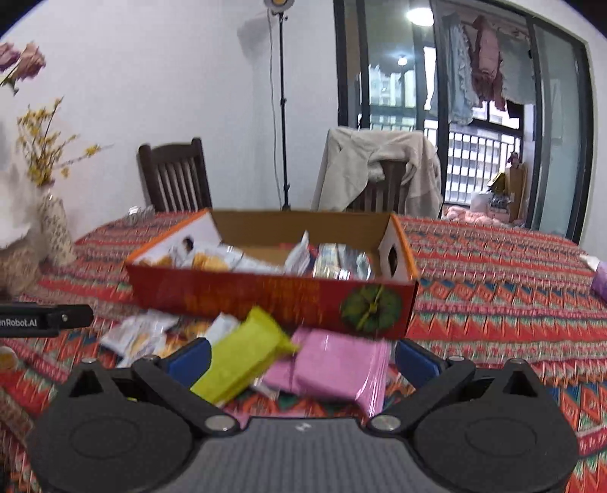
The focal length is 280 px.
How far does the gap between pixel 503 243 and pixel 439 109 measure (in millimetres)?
1646

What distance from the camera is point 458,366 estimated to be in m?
0.079

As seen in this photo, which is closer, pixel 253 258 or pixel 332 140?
pixel 253 258

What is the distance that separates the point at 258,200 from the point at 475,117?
306.6 cm

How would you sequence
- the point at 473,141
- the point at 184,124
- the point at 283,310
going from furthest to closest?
the point at 473,141 > the point at 184,124 > the point at 283,310

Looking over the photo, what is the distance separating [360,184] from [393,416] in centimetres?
118.5

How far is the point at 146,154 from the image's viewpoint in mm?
801

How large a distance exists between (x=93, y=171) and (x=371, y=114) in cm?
181.4

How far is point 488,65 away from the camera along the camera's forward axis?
1.580m

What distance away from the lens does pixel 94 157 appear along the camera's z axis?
2.024 ft

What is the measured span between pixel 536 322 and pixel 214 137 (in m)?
1.516

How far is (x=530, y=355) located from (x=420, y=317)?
0.466ft

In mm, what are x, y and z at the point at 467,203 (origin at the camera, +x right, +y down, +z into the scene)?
(2286, -985, 3385)

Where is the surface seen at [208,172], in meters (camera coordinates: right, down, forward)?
(-0.482, -0.513, 1.299)

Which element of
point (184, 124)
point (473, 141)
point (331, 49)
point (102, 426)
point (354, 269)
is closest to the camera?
point (102, 426)

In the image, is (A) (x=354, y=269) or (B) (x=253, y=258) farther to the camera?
(B) (x=253, y=258)

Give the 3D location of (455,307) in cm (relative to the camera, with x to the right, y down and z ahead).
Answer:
(19.0, 4.1, 31.6)

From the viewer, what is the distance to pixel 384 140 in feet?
3.500

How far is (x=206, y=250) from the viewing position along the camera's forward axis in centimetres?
32.6

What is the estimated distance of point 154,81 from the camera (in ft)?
2.569

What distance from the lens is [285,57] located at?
144.2cm

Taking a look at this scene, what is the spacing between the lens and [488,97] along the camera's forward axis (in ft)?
7.213

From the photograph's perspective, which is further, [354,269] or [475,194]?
[475,194]
